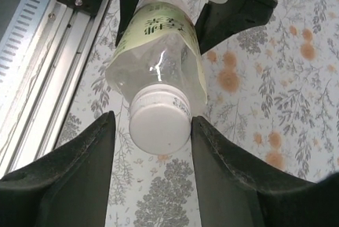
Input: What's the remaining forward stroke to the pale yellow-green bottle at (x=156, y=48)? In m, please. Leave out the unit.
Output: 0.047
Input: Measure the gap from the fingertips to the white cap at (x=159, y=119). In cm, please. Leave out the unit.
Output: 0.4
